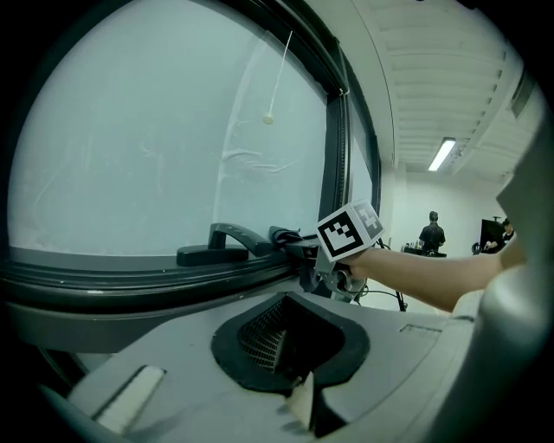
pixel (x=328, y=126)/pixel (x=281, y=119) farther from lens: pixel (x=328, y=126)
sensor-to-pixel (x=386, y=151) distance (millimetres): 1813
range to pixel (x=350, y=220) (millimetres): 159
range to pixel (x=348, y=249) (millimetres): 162
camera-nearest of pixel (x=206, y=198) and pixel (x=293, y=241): pixel (x=206, y=198)
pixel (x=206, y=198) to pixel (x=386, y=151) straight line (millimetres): 2922
